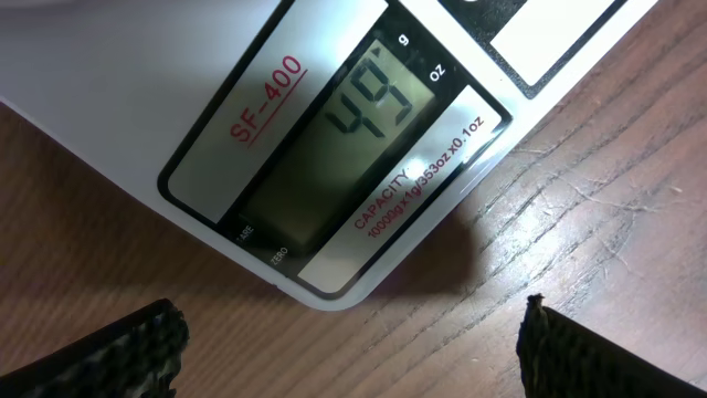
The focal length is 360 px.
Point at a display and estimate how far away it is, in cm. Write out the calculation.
Position in the image: (377, 103)
Endpoints: (273, 235), (407, 69)
Span in the image = √((407 - 273)² + (235 - 69)²) = 213 px
Real span ≈ 5.2 cm
Depth = focal length · real span / span in the image = 360 · 5.2 / 213 = 8.8 cm
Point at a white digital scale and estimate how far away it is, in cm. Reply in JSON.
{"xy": [303, 122], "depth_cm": 8.3}
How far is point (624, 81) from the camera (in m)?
0.098
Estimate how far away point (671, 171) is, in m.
0.105
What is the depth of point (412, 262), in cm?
11.5
